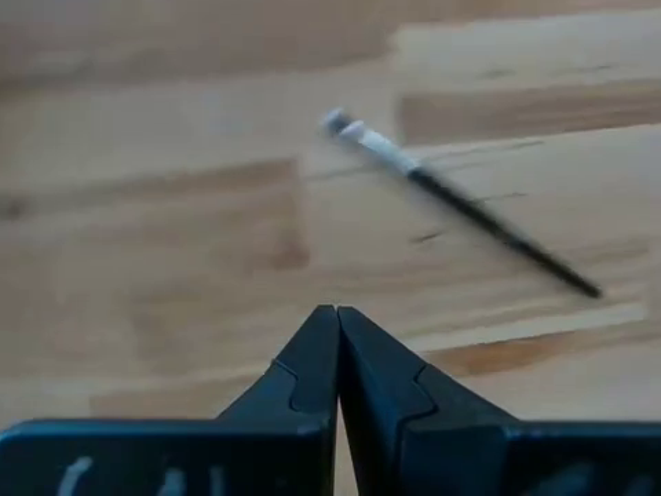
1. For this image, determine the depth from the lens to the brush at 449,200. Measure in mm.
183
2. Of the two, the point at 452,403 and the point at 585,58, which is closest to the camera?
point at 452,403
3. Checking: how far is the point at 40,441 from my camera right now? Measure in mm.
32
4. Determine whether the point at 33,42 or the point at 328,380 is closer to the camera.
point at 328,380
